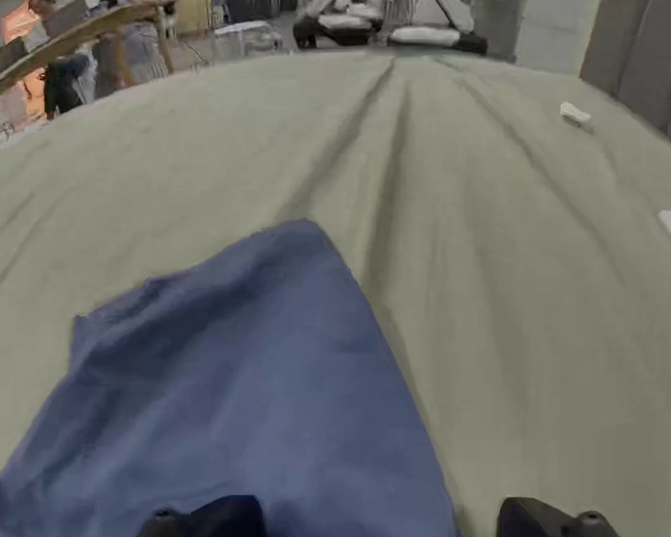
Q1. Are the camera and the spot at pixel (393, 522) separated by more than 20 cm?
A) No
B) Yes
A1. A

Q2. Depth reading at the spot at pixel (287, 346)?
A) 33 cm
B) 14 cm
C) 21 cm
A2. B

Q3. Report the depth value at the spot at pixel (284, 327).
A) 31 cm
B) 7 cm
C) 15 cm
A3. C

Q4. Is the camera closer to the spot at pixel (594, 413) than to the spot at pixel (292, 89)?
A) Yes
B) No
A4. A

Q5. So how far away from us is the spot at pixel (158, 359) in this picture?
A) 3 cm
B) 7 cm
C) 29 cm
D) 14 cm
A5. D

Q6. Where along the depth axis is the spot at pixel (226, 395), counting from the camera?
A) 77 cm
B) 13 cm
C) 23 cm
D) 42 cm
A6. B

